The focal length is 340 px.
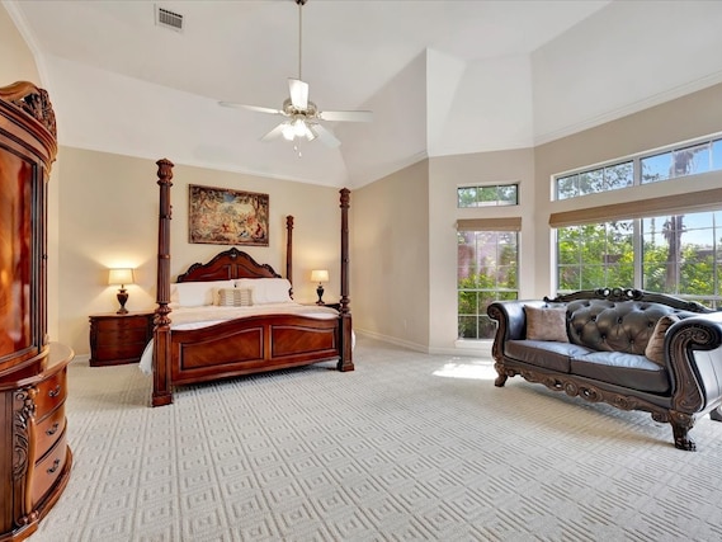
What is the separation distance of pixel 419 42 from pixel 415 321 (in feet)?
12.7

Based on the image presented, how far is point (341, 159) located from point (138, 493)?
19.4 feet

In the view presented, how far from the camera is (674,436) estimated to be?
96.0 inches

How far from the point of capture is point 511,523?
66.4 inches

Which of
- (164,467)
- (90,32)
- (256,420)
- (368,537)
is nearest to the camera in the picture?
(368,537)

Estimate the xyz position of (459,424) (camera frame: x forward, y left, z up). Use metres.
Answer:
(2.81, -0.82, -1.28)

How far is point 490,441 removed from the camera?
2527 mm

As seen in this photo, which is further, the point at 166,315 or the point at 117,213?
the point at 117,213

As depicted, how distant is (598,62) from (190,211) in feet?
19.3

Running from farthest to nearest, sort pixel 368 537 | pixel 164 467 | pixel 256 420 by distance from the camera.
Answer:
1. pixel 256 420
2. pixel 164 467
3. pixel 368 537

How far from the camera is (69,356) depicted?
2.05 m

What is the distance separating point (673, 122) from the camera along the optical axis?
11.6 ft

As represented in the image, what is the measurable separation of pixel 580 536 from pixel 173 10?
5.35 meters

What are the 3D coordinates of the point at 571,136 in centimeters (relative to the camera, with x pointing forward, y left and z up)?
(444, -278, 177)

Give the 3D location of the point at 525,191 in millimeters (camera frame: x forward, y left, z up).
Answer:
(4927, -2411, 1166)

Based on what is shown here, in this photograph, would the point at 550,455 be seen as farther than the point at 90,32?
No

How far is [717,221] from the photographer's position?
3301mm

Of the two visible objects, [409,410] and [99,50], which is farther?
[99,50]

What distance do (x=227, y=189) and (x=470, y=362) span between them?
4824 mm

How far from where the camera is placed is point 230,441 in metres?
2.56

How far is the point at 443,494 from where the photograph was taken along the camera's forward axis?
1.91 metres

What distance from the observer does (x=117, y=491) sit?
1939 mm

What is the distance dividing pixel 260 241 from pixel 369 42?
11.9 ft
